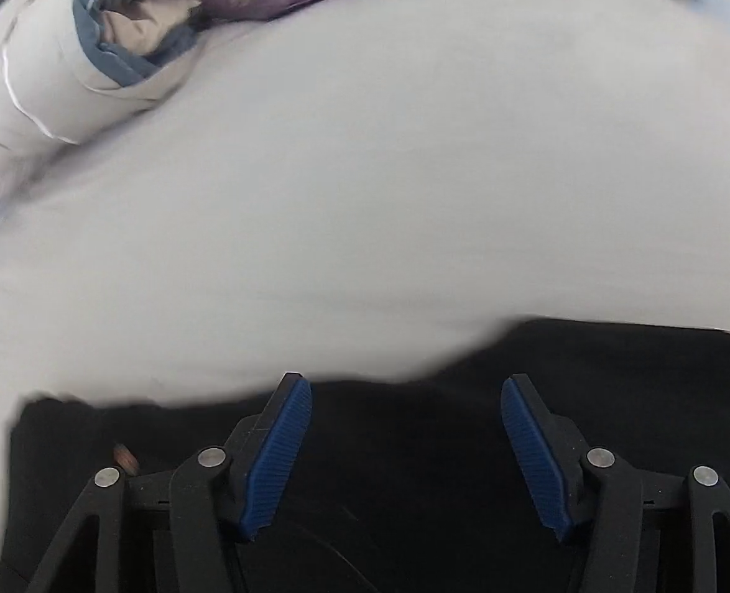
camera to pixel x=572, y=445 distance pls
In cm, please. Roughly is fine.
8 centimeters
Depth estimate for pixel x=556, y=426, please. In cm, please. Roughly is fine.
8 centimeters
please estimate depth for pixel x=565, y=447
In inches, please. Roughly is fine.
3 inches
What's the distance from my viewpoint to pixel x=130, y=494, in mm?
69 millimeters
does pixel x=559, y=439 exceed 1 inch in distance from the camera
yes
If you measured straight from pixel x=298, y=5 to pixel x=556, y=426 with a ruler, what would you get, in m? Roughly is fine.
0.86 meters
